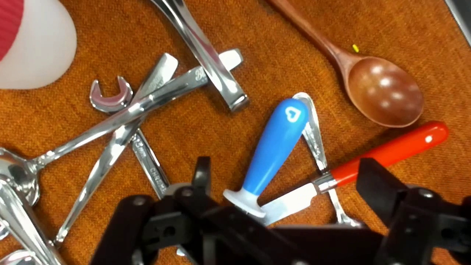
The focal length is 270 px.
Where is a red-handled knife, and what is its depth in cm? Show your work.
Position in the image: (419, 140)
Edge pixels: (266, 214), (446, 126)
Apparent span = sqrt((446 - 266)**2 + (214 - 126)**2) = 200 px
Actual span ~ 15.1 cm
Depth = focal length * actual span / apparent span = 270 * 15.1 / 200 = 20.4 cm
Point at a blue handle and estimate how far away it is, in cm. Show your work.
Position in the image: (285, 126)
Edge pixels: (249, 192), (299, 100)
Apparent span = sqrt((299 - 249)**2 + (192 - 100)**2) = 105 px
Actual span ~ 7.7 cm
Depth = focal length * actual span / apparent span = 270 * 7.7 / 105 = 19.8 cm
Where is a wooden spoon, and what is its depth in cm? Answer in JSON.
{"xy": [383, 91], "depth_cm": 20.3}
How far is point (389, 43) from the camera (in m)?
0.213
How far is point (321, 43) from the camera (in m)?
0.202
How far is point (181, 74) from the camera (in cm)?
19.6
